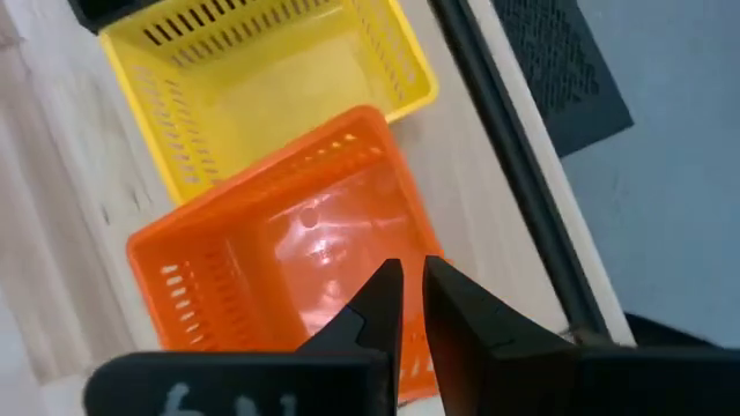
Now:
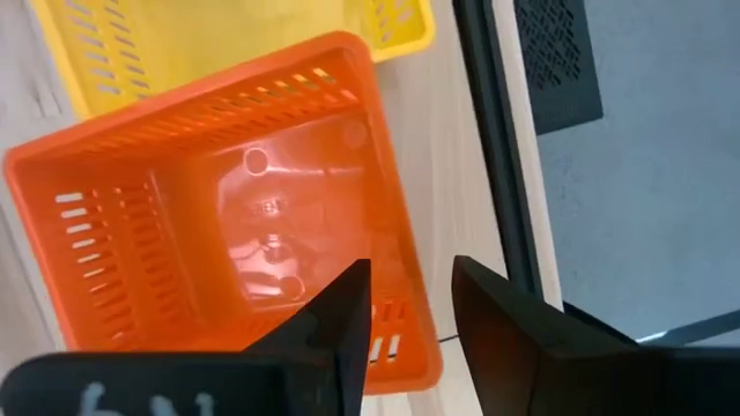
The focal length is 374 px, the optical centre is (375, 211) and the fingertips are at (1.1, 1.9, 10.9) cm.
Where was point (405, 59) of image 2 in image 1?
[419, 111]
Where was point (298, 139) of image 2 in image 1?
[341, 193]
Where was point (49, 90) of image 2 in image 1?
[142, 190]
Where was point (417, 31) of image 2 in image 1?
[424, 89]
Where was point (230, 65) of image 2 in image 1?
[278, 147]
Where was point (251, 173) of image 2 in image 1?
[306, 229]
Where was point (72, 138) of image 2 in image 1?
[171, 220]
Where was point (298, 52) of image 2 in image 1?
[331, 126]
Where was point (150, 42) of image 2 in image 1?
[216, 136]
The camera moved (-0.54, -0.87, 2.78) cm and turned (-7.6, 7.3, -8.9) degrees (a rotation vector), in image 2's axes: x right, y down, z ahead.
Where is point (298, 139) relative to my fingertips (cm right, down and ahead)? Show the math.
In image 1: (341, 193)
Lens distortion: small
Without the rotation = (341, 193) rotated by (7.6, -7.3, 8.9) degrees = (299, 133)
Parallax in y = 133 - 139 = -6 px, too small to triangulate
Depth by eye ≈ 20.0 cm
Right of the camera = (x - centre x) × depth / focal length = (298 - 375) × 20.0 / 374 = -4.1 cm
Down from the camera = (y - centre y) × depth / focal length = (139 - 211) × 20.0 / 374 = -3.9 cm
Offset = (right, down, depth) - fingertips = (-4.1, -3.9, 20.0) - (1.1, 1.9, 10.9) = (-5.2, -5.8, 9.1) cm
Would the fingertips close on that exact spot? no
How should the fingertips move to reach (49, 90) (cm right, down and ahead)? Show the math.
In image 1: (142, 190)
Lens distortion: small, but there's too little parallax to triangulate reliably
Depth by eye ≈ 23.5 cm
Right of the camera ≈ -20.8 cm
Down from the camera ≈ -7.7 cm
Offset = (right, down, depth) - fingertips = (-20.8, -7.7, 23.5) - (1.1, 1.9, 10.9) = (-21.9, -9.6, 12.6) cm
Would the fingertips close on that exact spot? no
